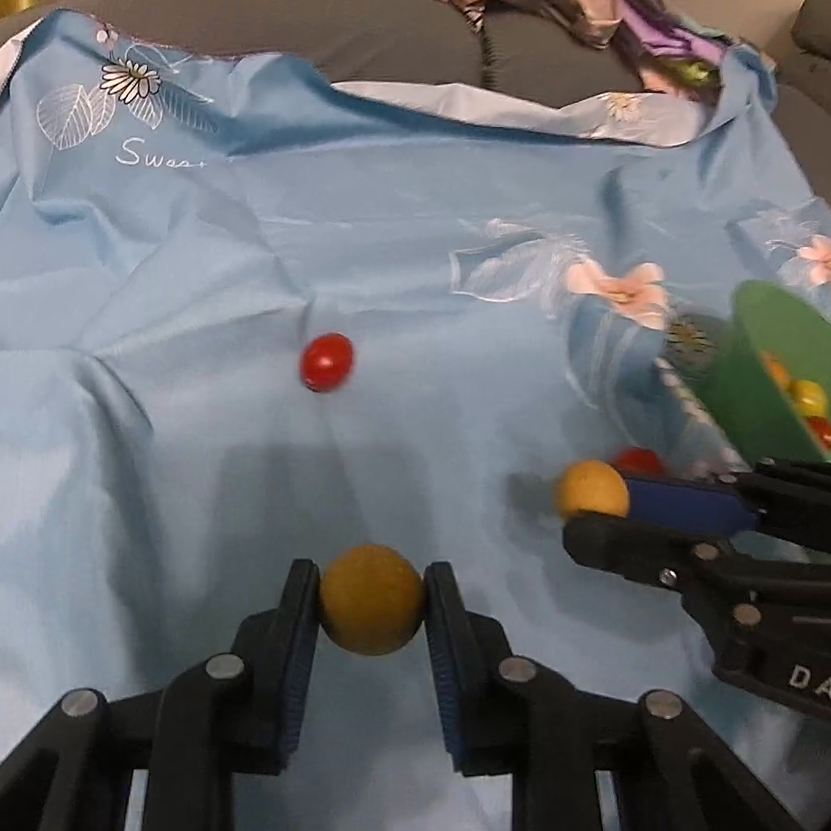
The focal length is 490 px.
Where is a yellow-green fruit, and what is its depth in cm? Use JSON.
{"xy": [369, 592], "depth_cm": 10.4}
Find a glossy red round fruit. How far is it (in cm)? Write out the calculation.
Pixel: (329, 355)
Edges: (312, 389), (340, 334)
Span in the image = √((340 - 312)² + (389 - 334)²) = 62 px
Real span ≈ 2.9 cm
Distance from the camera = focal length · real span / span in the image = 490 · 2.9 / 62 = 22.9 cm
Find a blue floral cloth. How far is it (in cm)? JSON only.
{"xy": [43, 467], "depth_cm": 16.1}
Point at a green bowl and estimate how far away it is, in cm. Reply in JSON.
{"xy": [775, 323], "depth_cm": 25.9}
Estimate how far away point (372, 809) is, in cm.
13.2
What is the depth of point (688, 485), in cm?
14.3
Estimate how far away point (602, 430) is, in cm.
24.2
